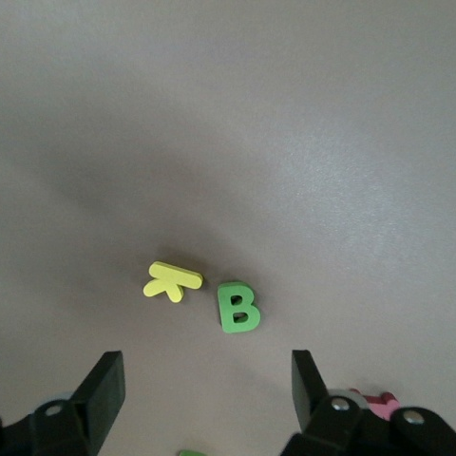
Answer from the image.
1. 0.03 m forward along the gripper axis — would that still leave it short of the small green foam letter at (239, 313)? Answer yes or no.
Yes.
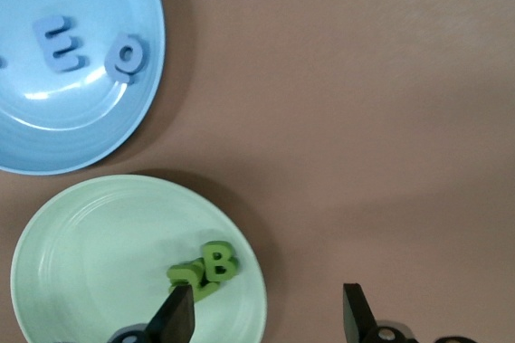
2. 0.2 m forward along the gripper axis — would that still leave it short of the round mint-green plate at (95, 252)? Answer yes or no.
No.
